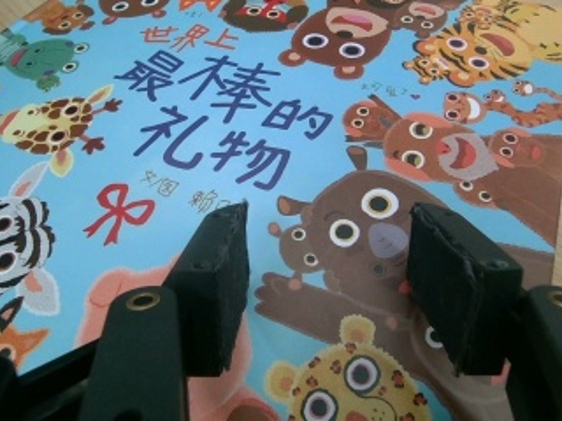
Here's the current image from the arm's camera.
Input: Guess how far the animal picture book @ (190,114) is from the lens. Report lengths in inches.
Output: 6.1 inches
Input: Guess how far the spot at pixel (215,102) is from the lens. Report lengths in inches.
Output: 6.2 inches
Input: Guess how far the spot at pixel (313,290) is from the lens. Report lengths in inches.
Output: 4.3 inches
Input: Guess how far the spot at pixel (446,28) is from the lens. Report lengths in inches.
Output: 6.8 inches
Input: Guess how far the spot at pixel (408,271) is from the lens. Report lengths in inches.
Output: 4.2 inches
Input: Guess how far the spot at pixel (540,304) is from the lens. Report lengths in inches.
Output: 2.3 inches
